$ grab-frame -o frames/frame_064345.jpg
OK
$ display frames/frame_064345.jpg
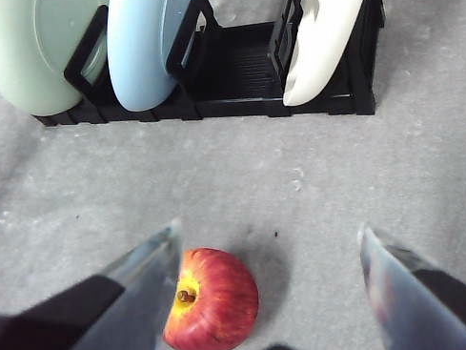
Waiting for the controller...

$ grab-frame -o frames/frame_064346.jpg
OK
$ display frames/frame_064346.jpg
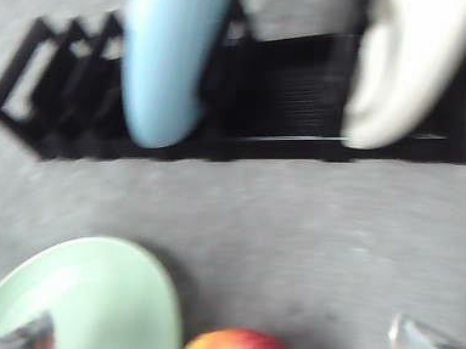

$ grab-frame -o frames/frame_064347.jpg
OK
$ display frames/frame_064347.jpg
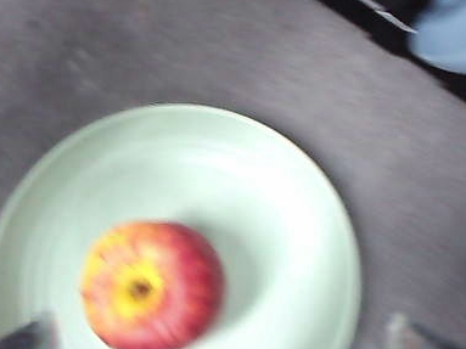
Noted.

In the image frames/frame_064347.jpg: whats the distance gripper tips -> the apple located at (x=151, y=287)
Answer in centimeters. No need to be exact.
12 cm
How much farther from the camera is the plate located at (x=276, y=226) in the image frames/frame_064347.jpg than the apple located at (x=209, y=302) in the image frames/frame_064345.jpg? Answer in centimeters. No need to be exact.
4 cm
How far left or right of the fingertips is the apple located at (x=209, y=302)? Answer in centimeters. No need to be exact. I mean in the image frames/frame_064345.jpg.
4 cm left
